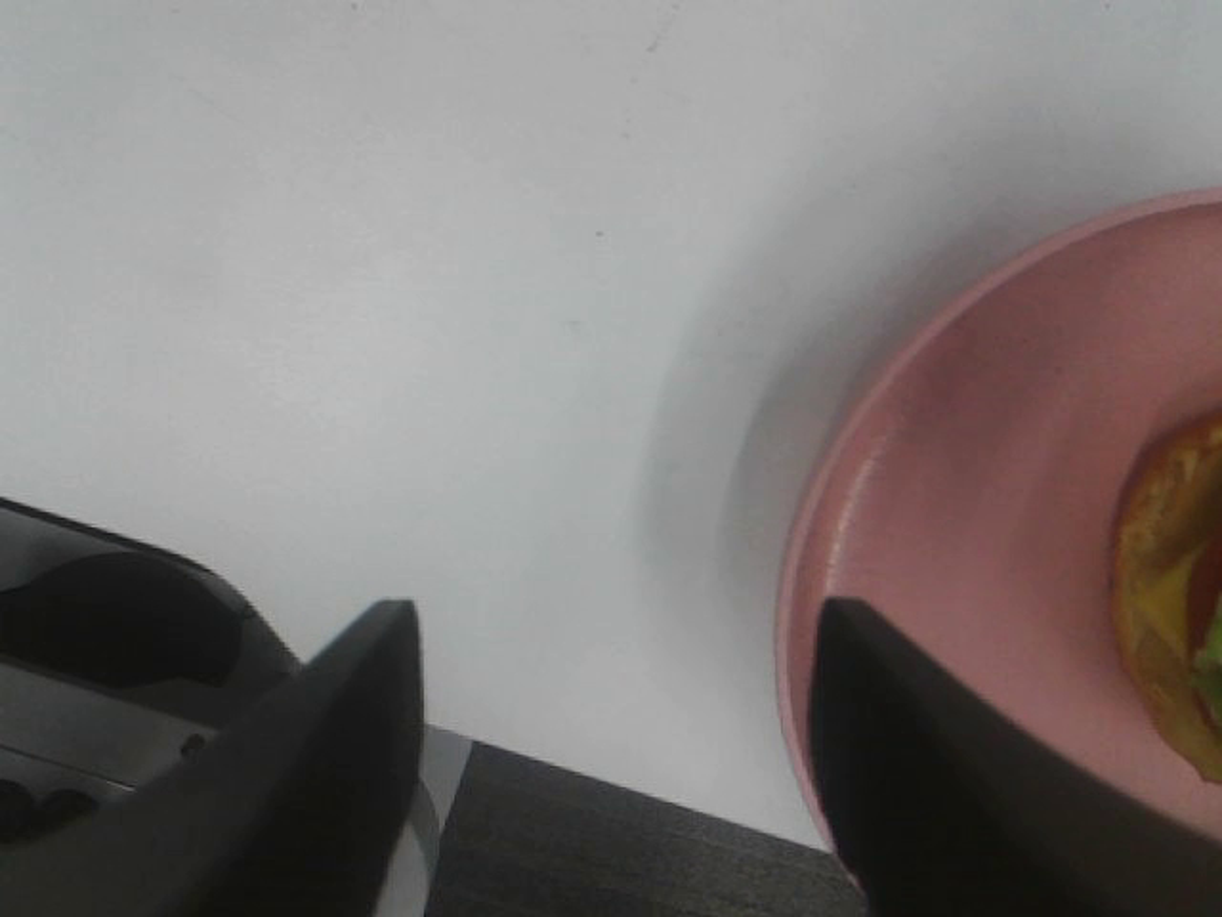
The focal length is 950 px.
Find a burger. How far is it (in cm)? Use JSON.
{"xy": [1169, 595], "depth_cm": 24.8}
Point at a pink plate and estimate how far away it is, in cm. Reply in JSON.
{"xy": [955, 480], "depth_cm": 25.3}
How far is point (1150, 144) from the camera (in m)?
0.249
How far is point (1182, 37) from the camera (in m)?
0.247
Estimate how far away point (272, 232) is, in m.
0.249
